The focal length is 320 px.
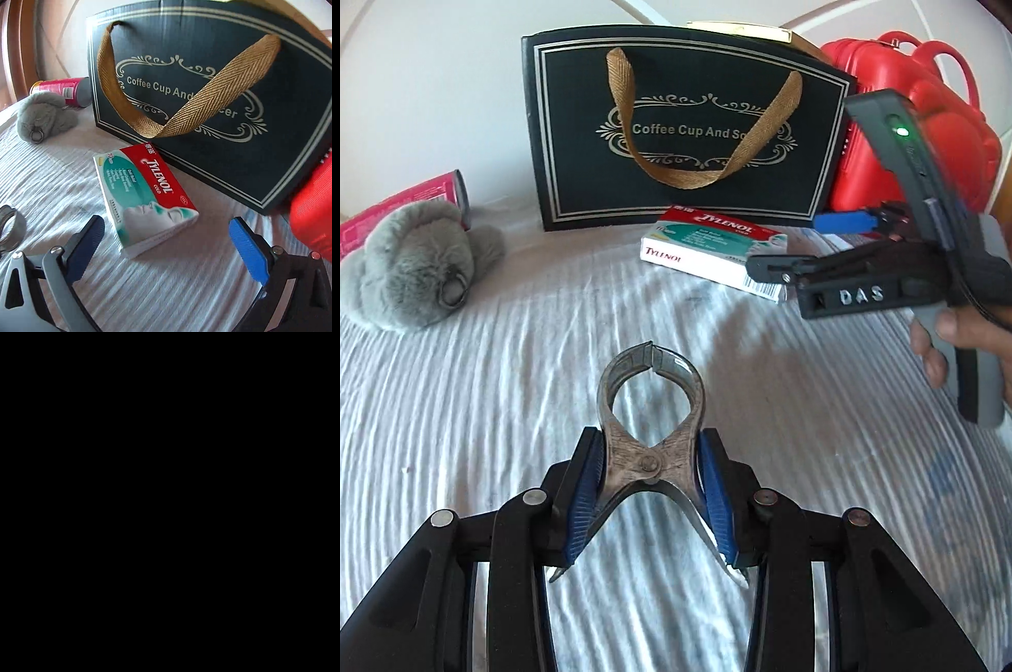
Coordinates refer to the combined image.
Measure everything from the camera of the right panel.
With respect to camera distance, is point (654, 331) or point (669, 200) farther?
point (669, 200)

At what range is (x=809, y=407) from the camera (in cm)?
16.6

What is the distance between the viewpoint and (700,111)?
0.204 meters

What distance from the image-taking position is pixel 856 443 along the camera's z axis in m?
0.152

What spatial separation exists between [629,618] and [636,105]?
1.000ft

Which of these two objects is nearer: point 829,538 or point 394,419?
point 829,538

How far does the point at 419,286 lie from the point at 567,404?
12.5 centimetres

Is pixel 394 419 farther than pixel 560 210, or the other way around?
pixel 560 210

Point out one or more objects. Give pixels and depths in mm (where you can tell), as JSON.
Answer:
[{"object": "red moulded plastic case", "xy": [931, 114]}, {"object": "white ribbed bedcover", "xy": [451, 413], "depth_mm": 139}, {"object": "carton", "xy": [710, 248], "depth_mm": 222}, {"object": "grey fluffy plush keychain", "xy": [409, 269], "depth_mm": 144}]

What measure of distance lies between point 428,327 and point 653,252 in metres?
0.175

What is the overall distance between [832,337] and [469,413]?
23.2cm

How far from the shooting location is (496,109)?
9.57 inches

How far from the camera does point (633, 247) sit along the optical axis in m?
0.250

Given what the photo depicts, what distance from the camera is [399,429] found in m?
0.126

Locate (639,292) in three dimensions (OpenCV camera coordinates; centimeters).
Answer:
(-2.4, -2.9, 21.3)

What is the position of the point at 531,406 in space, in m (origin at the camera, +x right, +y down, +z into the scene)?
(-0.074, 0.036, 0.149)

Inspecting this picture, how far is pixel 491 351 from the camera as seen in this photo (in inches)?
6.71

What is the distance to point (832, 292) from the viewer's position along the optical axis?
135 millimetres
